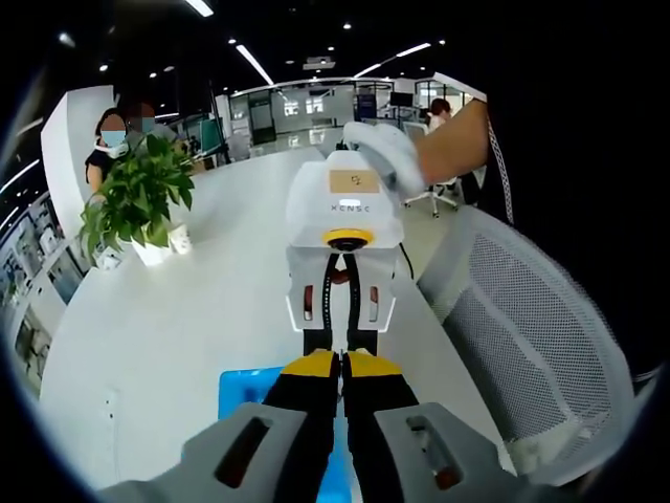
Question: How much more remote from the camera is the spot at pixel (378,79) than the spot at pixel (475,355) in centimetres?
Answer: 408.0 centimeters

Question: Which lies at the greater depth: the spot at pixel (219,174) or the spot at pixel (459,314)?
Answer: The spot at pixel (219,174)

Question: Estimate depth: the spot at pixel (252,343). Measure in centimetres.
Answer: 29.2 centimeters

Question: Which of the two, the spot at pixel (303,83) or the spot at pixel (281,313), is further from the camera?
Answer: The spot at pixel (303,83)

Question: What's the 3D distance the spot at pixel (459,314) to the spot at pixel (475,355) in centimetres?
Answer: 7.7 centimeters

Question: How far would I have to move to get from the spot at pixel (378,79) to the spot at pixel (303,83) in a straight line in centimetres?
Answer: 193.2 centimeters

